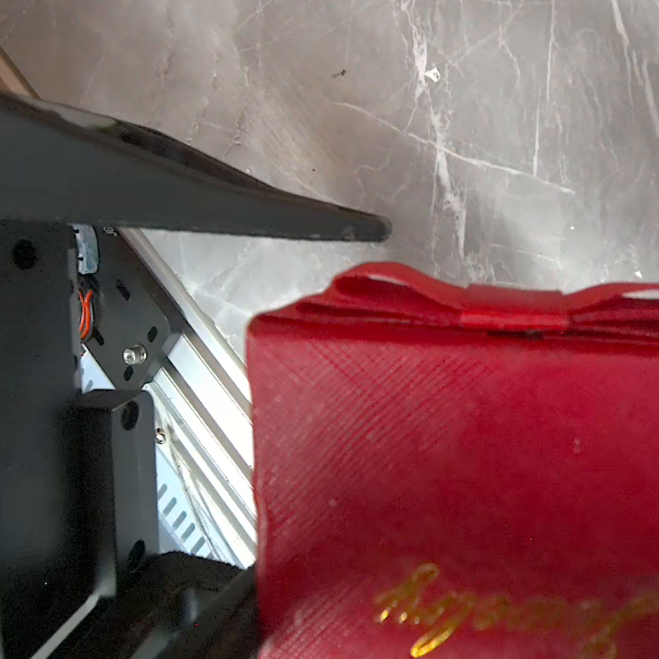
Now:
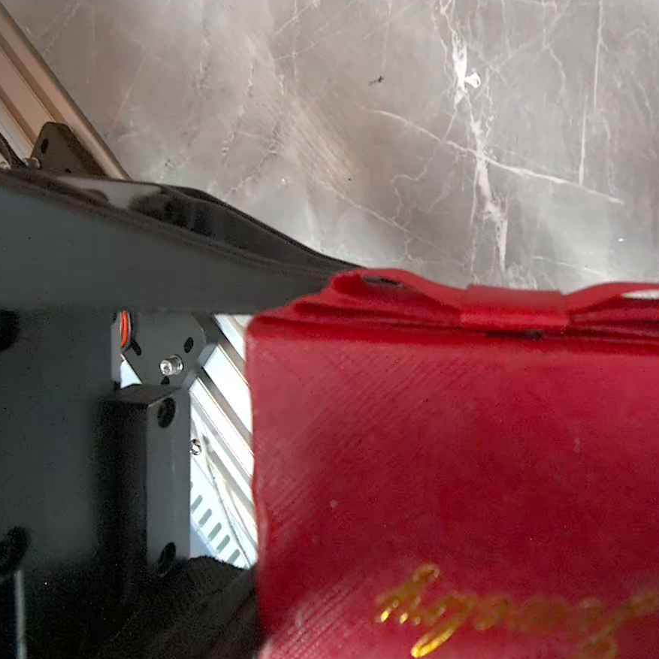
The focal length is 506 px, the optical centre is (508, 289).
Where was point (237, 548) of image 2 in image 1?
[202, 536]
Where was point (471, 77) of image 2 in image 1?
[431, 72]
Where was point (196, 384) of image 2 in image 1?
[160, 373]
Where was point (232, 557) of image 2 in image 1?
[197, 546]
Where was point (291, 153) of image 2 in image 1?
[256, 144]
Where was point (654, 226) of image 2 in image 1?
[602, 215]
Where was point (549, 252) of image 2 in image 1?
[506, 240]
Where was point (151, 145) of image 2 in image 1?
hidden
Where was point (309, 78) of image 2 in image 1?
[273, 70]
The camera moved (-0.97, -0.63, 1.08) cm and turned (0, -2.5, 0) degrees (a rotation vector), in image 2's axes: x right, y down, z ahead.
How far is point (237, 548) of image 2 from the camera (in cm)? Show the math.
Match in image 1: (202, 536)
Lens distortion: small, but non-square pixels can throw off triangulation
Depth by eye ≈ 32.3 cm
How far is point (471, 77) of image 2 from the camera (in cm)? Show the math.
Match in image 1: (431, 72)
Lens distortion: small, but non-square pixels can throw off triangulation
Depth by eye ≈ 24.4 cm
